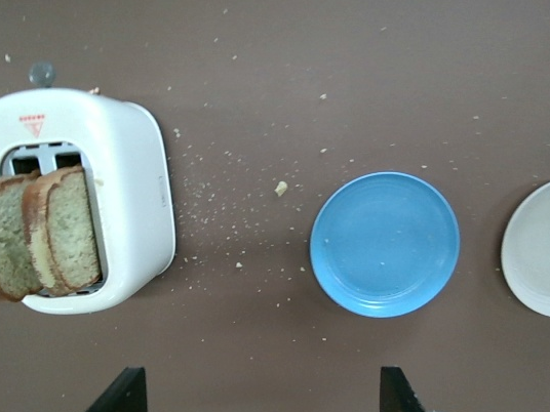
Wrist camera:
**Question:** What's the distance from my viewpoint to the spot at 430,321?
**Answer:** 554 mm

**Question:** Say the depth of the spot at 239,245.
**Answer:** 551 mm

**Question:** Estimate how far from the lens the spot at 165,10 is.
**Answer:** 517 mm

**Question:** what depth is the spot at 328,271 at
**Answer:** 538 mm

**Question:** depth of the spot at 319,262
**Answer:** 531 mm

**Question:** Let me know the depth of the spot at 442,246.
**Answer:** 525 mm

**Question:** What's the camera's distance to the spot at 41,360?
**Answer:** 582 mm

